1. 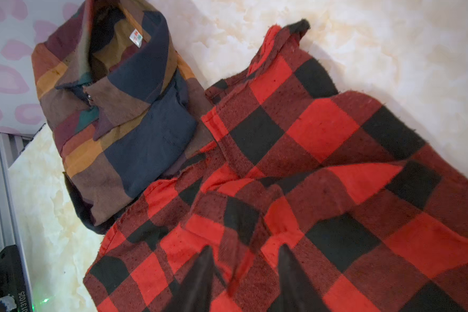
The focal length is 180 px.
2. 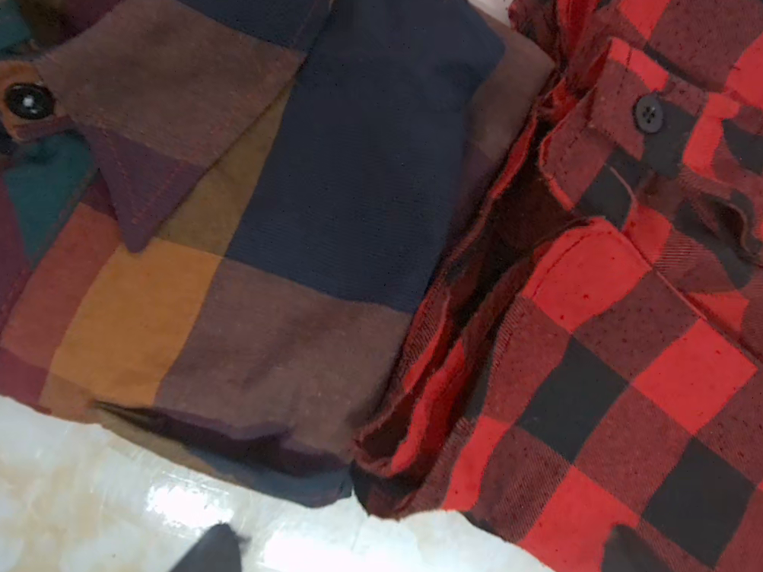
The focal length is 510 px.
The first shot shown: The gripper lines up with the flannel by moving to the left.
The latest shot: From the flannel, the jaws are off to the right as seen in the photo.
